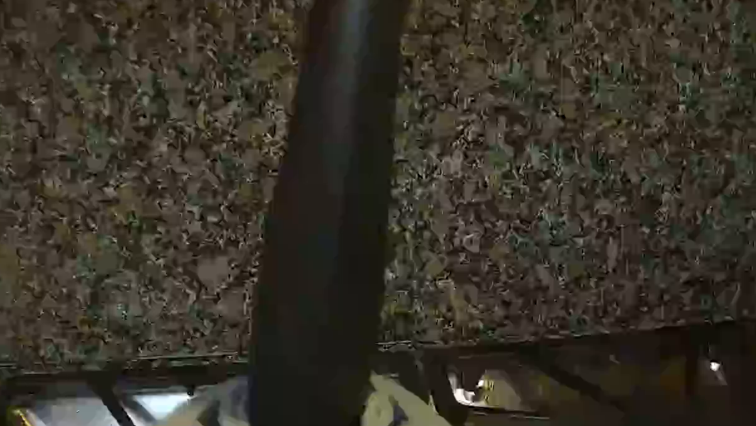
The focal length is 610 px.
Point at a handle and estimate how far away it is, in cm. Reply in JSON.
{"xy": [322, 280], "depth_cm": 9.6}
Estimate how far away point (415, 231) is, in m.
0.492
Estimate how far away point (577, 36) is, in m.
0.451
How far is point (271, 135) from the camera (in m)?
0.464
